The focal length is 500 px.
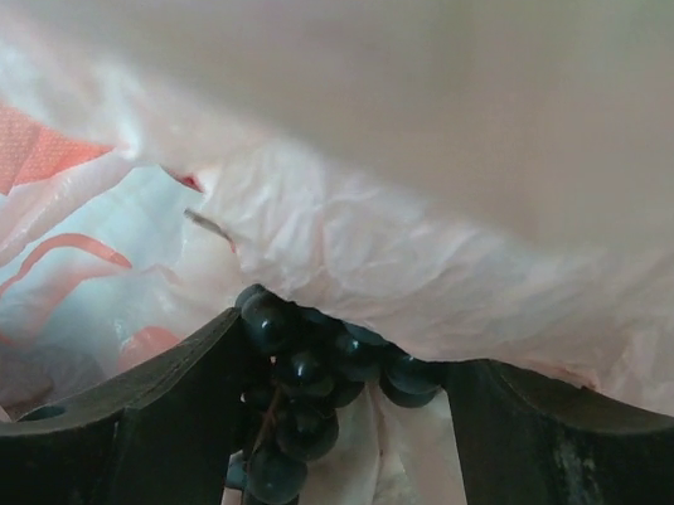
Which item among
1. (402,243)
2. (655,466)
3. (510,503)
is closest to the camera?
(655,466)

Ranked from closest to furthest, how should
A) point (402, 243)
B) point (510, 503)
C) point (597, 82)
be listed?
point (510, 503) → point (402, 243) → point (597, 82)

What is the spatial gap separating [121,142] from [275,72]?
40mm

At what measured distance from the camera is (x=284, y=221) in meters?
0.109

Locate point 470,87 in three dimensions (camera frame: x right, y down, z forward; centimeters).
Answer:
(3.6, -4.4, 13.0)

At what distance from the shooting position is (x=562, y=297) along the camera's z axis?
98 millimetres

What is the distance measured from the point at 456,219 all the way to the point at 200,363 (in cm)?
6.2

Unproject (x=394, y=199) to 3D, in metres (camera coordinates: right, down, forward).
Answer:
(0.012, -0.011, 0.103)

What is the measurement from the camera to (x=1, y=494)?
54 mm

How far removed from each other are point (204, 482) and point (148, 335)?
0.076m

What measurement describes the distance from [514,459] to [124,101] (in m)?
0.103

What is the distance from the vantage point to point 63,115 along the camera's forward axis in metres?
0.109

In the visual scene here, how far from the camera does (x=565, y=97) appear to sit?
13.0 centimetres

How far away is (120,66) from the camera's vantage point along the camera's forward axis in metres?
0.106

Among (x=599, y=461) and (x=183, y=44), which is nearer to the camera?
(x=599, y=461)

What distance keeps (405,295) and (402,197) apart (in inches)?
0.82

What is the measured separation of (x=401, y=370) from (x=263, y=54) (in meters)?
0.089

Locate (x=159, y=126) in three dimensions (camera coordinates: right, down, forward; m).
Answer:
(-0.038, -0.027, 0.108)

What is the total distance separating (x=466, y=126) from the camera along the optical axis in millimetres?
128

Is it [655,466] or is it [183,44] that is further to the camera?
[183,44]

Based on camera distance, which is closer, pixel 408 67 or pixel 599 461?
pixel 599 461

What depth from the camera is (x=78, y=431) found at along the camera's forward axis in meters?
0.065

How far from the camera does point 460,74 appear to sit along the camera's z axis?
13.0 centimetres
